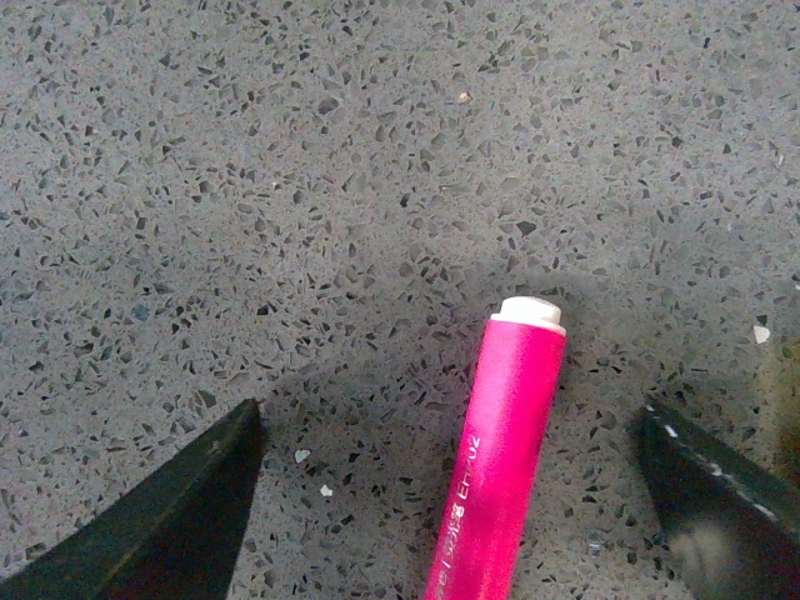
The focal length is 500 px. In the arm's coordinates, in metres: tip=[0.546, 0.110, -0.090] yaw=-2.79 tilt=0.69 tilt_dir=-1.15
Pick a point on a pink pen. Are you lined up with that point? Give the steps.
Pink pen: at (523, 338)
Spot straight below the gripper: (439, 417)
Gap right in the picture: about 0.015 m
Gap up in the picture: about 0.016 m
Picture right, in the arm's axes = (cos(yaw), sin(yaw)) = (cos(-2.79), sin(-2.79)) = (-0.939, -0.344)
Picture up, in the arm's axes = (-sin(yaw), cos(yaw)) = (0.344, -0.939)
Move = gap right * picture right + gap up * picture up = 0.015 * (-0.939, -0.344) + 0.016 * (0.344, -0.939) = (-0.009, -0.020) m
Target = tip + move = (0.546, 0.110) + (-0.009, -0.020) = (0.537, 0.090) m
Length of the move = sqrt((-0.009)^2 + (-0.020)^2) = 0.022 m
Lined up (within 0.02 m)? 0.022 >= 0.02, so no
